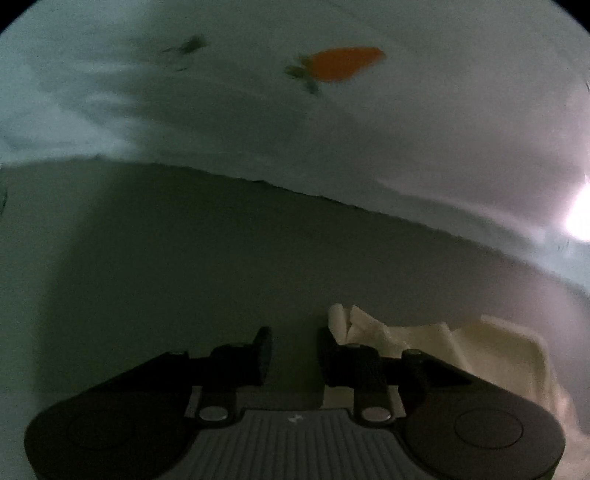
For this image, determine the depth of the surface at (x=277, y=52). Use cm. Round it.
roughly 17 cm

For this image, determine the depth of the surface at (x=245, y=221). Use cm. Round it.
roughly 26 cm

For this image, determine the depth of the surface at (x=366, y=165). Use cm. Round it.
roughly 26 cm

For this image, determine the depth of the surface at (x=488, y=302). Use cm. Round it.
roughly 26 cm

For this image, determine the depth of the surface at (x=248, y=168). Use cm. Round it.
roughly 28 cm

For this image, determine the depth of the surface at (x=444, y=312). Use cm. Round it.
roughly 24 cm

